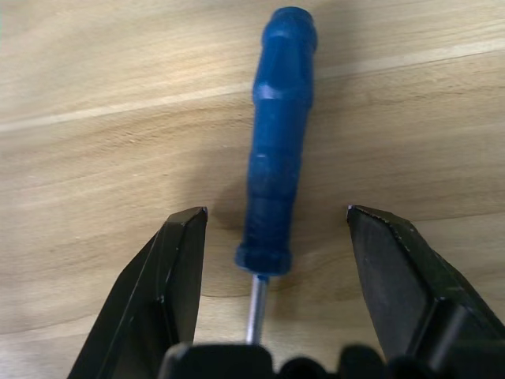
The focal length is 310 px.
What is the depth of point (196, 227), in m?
0.096
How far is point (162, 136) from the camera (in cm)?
11.8
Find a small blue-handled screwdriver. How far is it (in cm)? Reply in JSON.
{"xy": [285, 75], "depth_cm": 9.5}
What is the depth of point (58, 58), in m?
0.126
